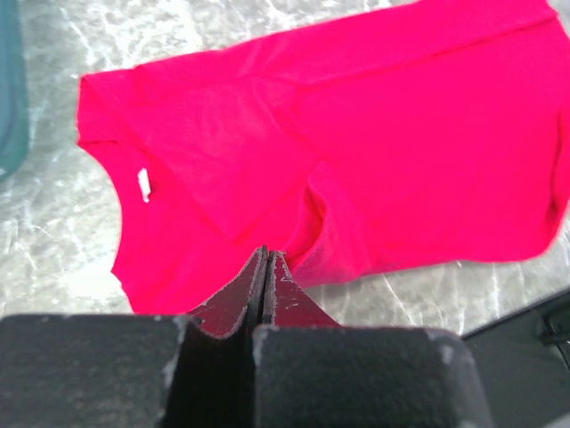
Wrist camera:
Taking depth into account, the surface at column 137, row 77 and the surface at column 120, row 185 are 124 mm apart.
In this image, the depth of the surface at column 216, row 138 is roughly 392 mm.
The range from the camera to the surface at column 450, row 165 is 428 mm.
Measured from the camera, the surface at column 401, row 208 is 409 mm away.
Relative to the camera, the surface at column 444, row 143 sits at a depth of 434 mm.
The distance from the camera to the surface at column 451, row 304 comes out to 400 mm.
From the viewpoint of this photo, the surface at column 137, row 77 is 391 mm away.
The depth of the surface at column 120, row 185 is 379 mm.
